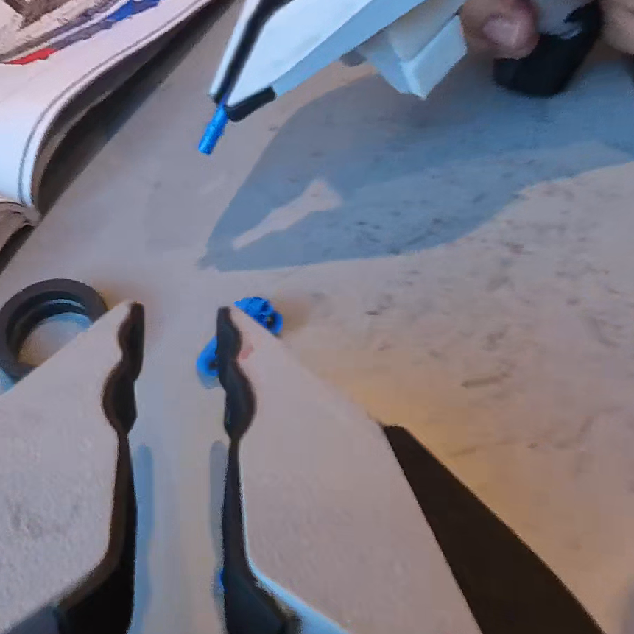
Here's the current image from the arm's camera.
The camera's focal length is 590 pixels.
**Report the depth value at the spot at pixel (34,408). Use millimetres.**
About 89 mm from the camera.

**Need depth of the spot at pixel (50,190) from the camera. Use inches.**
It's 9.6 in away.

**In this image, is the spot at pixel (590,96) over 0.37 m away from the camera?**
Nope.

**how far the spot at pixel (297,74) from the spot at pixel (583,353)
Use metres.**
Estimated: 0.126 m.

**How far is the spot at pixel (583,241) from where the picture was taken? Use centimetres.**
Depth: 24.0 cm.

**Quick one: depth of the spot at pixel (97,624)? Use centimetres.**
Close to 6.5 cm.

